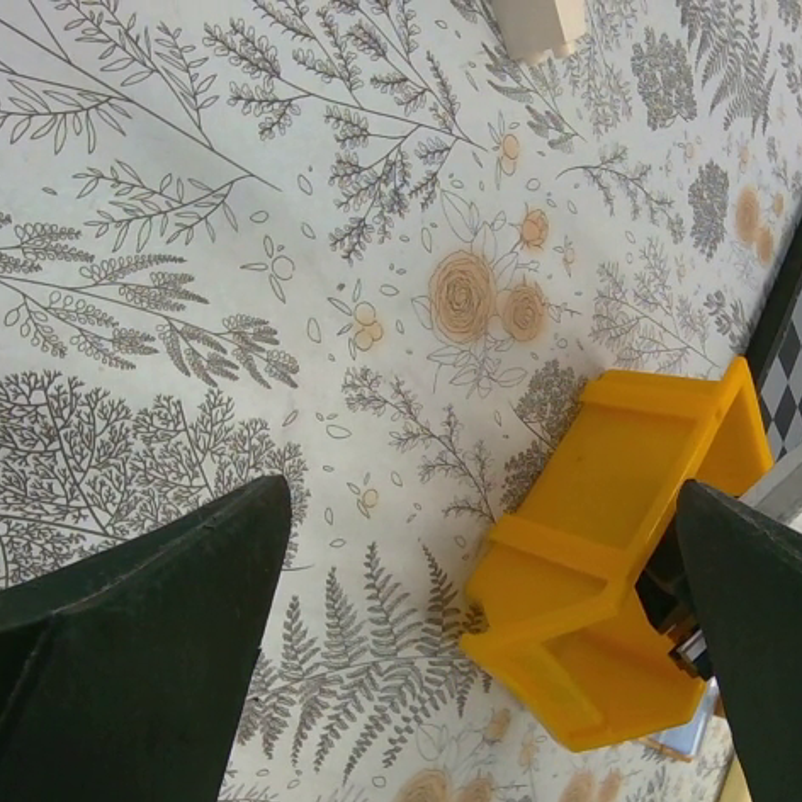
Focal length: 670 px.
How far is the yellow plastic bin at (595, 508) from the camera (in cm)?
33.1
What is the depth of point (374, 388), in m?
0.258
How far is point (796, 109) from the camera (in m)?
0.514
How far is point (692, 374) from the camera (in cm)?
44.7
